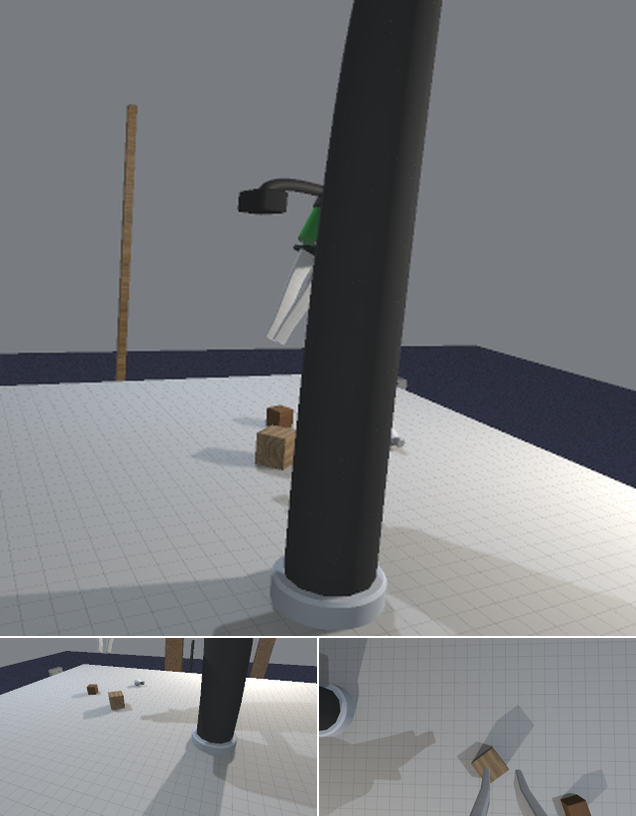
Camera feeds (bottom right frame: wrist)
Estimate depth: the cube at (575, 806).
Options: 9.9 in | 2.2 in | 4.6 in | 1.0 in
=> 9.9 in
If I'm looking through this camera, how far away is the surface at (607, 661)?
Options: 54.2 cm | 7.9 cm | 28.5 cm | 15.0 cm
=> 28.5 cm
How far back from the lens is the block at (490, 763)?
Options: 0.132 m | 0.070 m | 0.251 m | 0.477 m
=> 0.251 m
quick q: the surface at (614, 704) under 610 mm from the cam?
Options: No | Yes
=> Yes
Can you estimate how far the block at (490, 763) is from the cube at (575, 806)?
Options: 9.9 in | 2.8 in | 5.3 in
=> 5.3 in
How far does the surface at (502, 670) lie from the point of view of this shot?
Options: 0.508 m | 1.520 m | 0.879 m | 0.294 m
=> 0.294 m
